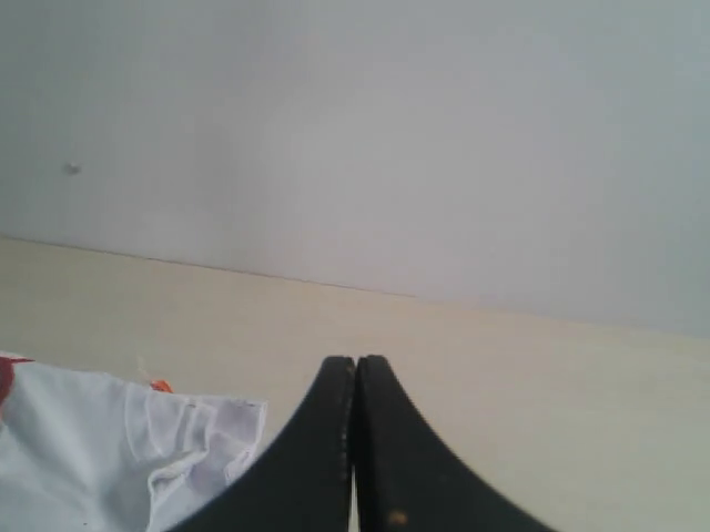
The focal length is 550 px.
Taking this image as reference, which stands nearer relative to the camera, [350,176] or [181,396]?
[181,396]

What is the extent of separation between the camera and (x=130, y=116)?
0.669 meters

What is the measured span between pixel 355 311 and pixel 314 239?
0.353ft

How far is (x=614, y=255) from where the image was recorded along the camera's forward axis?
64.7cm

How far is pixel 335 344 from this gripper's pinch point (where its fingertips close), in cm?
53.0

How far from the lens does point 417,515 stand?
63 millimetres

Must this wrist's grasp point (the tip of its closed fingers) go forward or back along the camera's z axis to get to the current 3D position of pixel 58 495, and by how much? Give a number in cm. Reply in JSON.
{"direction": "forward", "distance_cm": 31.0}

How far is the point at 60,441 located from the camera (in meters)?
0.468

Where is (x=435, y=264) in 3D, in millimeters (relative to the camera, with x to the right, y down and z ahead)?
(105, 24, 699)

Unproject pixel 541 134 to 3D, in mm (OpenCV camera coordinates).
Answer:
(202, -119, 589)

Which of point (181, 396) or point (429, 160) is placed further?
point (429, 160)

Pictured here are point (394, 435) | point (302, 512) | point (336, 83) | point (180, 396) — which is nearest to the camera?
point (302, 512)

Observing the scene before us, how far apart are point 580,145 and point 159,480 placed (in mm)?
515

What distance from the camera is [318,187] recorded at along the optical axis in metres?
0.671

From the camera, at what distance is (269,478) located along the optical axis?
0.071m

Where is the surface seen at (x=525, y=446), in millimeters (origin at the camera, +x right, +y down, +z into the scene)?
(167, 195, 534)

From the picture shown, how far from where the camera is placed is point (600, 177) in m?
0.602

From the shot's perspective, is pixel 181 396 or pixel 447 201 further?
pixel 447 201

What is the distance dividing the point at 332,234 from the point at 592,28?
36.6 centimetres

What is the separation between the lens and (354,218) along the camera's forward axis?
2.245ft

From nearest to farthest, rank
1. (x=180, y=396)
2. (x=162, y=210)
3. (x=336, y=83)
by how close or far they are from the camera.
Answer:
(x=180, y=396)
(x=336, y=83)
(x=162, y=210)

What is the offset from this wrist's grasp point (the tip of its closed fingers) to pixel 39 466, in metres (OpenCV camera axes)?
(-0.258, 0.150, 0.334)

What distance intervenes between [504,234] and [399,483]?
24.23 inches

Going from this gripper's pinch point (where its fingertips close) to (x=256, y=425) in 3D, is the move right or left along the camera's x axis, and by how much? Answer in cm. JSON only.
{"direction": "left", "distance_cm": 8.9}

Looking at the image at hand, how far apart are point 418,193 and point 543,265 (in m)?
0.178

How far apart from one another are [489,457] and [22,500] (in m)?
0.395

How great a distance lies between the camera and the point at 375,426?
0.285ft
